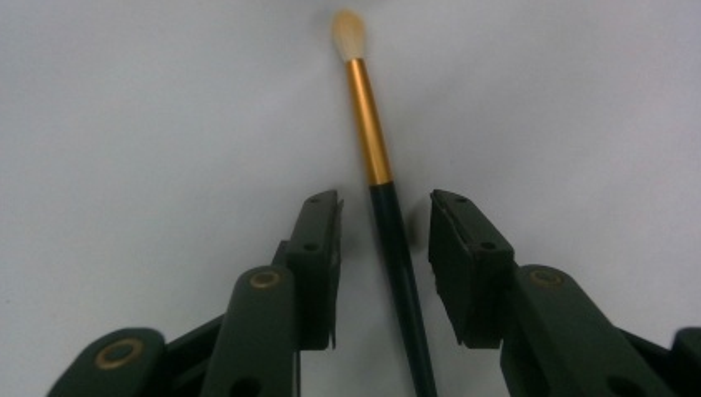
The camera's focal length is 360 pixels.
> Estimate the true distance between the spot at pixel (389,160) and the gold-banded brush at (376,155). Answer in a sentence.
The gold-banded brush at (376,155) lies at a distance from the spot at pixel (389,160) of about 7 mm.
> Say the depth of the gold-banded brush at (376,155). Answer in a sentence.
The z-distance from the camera to the gold-banded brush at (376,155) is 103 mm.
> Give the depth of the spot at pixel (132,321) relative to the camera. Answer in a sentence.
The image puts the spot at pixel (132,321) at a depth of 103 mm.
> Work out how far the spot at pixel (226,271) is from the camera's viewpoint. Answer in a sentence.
The spot at pixel (226,271) appears at a camera distance of 105 mm.
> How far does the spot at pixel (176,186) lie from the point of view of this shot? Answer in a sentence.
From where the picture was taken, the spot at pixel (176,186) is about 101 mm away.
